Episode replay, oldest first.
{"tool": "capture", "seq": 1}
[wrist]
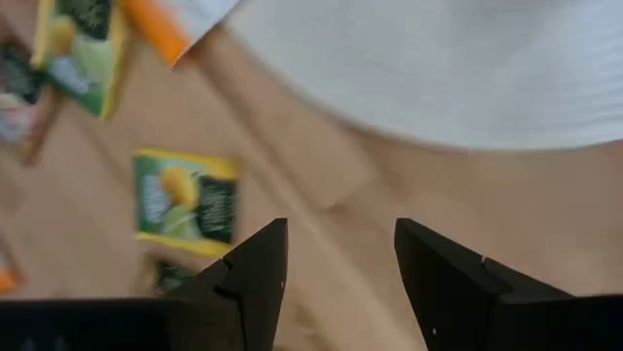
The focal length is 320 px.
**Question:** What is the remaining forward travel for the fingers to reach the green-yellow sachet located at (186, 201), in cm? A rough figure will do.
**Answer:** 9

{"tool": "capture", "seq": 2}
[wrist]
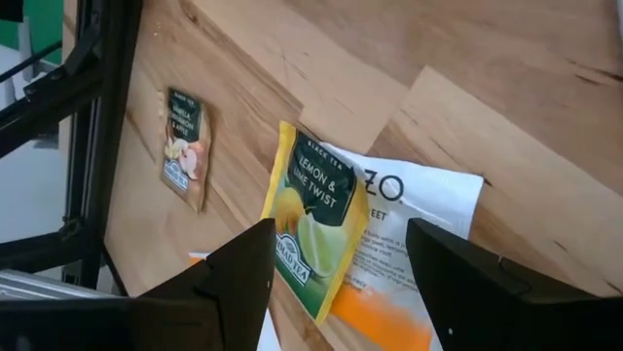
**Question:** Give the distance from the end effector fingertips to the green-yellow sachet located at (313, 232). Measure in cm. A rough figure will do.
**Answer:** 4

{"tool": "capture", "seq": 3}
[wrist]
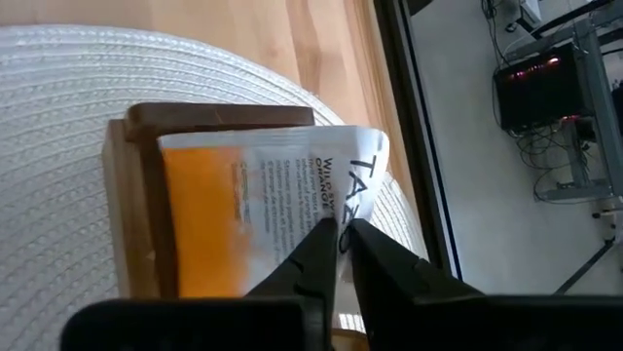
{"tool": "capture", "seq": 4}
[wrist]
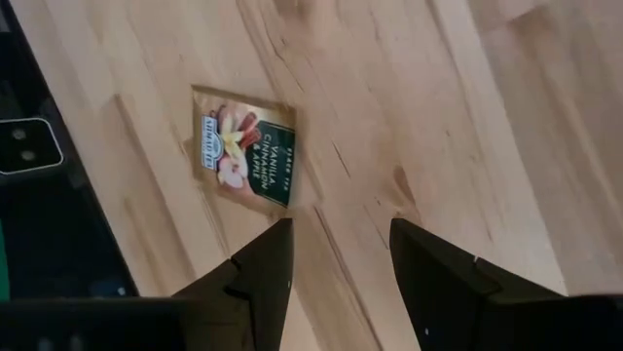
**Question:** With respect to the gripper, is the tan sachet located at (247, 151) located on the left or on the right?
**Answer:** left

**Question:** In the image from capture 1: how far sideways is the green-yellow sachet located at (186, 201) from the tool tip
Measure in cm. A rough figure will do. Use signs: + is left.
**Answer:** +10

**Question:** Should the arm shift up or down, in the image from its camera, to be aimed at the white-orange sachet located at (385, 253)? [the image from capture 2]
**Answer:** down

